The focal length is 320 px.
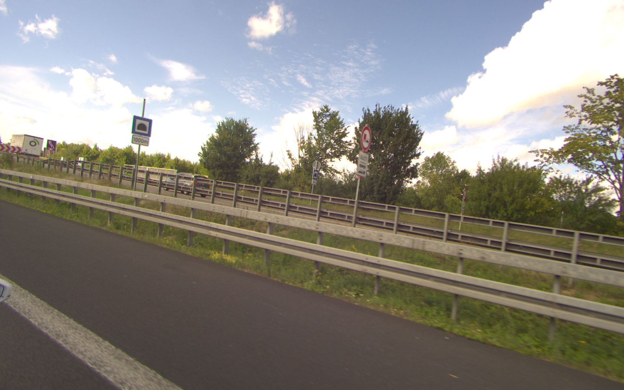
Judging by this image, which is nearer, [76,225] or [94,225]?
[76,225]

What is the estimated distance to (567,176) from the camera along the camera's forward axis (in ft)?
64.9

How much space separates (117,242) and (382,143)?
24730 mm

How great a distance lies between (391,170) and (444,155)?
3152cm

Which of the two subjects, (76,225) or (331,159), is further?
(331,159)

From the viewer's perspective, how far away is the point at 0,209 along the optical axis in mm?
10760

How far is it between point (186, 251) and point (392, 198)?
2140 cm

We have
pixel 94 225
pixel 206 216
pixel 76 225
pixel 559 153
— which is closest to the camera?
pixel 76 225

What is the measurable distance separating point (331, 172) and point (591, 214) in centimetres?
1868

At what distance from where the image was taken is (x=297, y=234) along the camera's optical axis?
33.2 ft

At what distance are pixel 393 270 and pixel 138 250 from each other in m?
5.48

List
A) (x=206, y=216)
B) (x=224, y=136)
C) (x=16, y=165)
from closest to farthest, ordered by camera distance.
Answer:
1. (x=206, y=216)
2. (x=16, y=165)
3. (x=224, y=136)

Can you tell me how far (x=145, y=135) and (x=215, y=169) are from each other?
22.8 m

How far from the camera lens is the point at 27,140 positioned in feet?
178

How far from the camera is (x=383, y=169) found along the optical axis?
2763 centimetres

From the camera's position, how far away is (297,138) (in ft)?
106

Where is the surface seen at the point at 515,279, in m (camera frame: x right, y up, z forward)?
(4.50, -1.61, 7.13)

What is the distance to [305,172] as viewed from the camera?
3113 centimetres

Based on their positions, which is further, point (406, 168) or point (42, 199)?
point (406, 168)

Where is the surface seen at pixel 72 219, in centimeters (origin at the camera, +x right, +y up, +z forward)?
(-808, -50, 1075)

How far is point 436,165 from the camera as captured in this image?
5328 cm

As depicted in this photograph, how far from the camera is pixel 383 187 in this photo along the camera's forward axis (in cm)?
2610

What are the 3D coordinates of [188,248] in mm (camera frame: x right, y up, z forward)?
(-3164, -1095, 8097)
